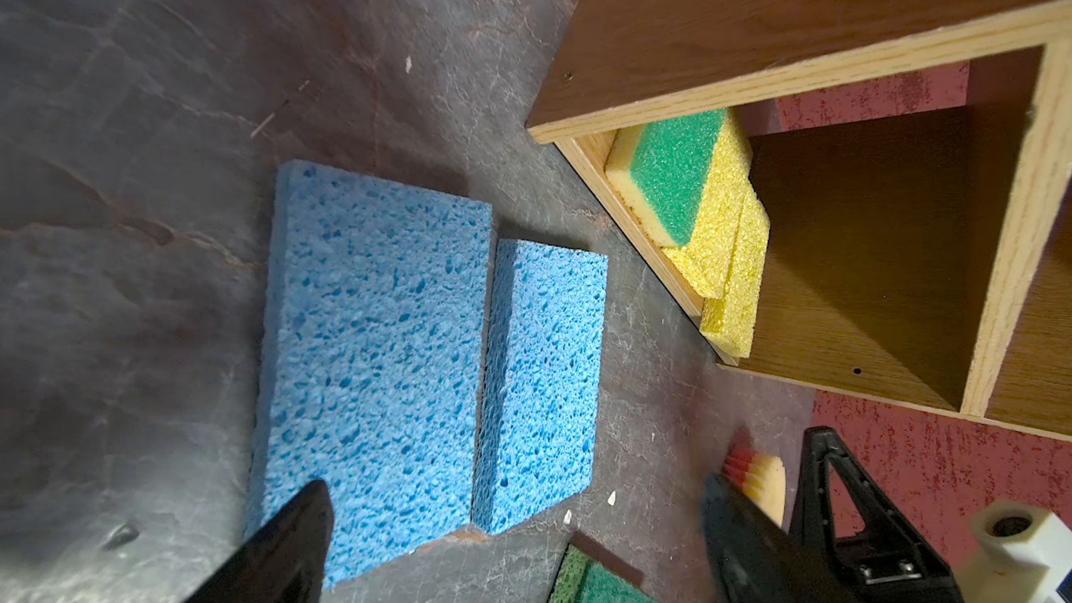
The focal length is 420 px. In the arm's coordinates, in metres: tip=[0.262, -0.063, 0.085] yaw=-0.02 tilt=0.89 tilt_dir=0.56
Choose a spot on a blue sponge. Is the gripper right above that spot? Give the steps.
Blue sponge: at (377, 270)
Where the gripper would land: (371, 422)
Gap right in the image ≈ 0.002 m
Gap up in the image ≈ 0.046 m
Image right, in the arm's axes = (cos(yaw), sin(yaw)) = (cos(-0.02), sin(-0.02)) = (1.000, -0.020)
Image up, in the arm's axes = (-sin(yaw), cos(yaw)) = (0.020, 1.000)
Move = gap right · image right + gap up · image up = 0.002 · (1.000, -0.020) + 0.046 · (0.020, 1.000) = (0.003, 0.046) m
Target = tip + move = (0.262, -0.063) + (0.003, 0.046) = (0.265, -0.017) m
Length of the move = √(0.003² + 0.046²) = 0.046 m
Lined up (within 0.02 m)? 0.046 ≥ 0.02, so no
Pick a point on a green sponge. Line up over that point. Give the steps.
Green sponge: at (656, 169)
Where the gripper would land: (371, 422)
Gap right in the image ≈ 0.145 m
Gap up in the image ≈ 0.091 m
Image right, in the arm's axes = (cos(yaw), sin(yaw)) = (cos(-0.02), sin(-0.02)) = (1.000, -0.020)
Image up, in the arm's axes = (-sin(yaw), cos(yaw)) = (0.020, 1.000)
Move = gap right · image right + gap up · image up = 0.145 · (1.000, -0.020) + 0.091 · (0.020, 1.000) = (0.147, 0.088) m
Target = tip + move = (0.262, -0.063) + (0.147, 0.088) = (0.409, 0.025) m
Length of the move = √(0.147² + 0.088²) = 0.171 m
Lined up already (within 0.02 m)? 0.171 ≥ 0.02, so no
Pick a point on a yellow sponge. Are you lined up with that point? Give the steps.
Yellow sponge: at (728, 322)
Where the gripper would land: (371, 422)
Gap right in the image ≈ 0.274 m
Gap up in the image ≈ -0.001 m
Image right, in the arm's axes = (cos(yaw), sin(yaw)) = (cos(-0.02), sin(-0.02)) = (1.000, -0.020)
Image up, in the arm's axes = (-sin(yaw), cos(yaw)) = (0.020, 1.000)
Move = gap right · image right + gap up · image up = 0.274 · (1.000, -0.020) + (-0.001) · (0.020, 1.000) = (0.274, -0.006) m
Target = tip + move = (0.262, -0.063) + (0.274, -0.006) = (0.536, -0.069) m
Length of the move = √(0.274² + (-0.006)²) = 0.274 m
Lined up (within 0.02 m)? 0.274 ≥ 0.02, so no
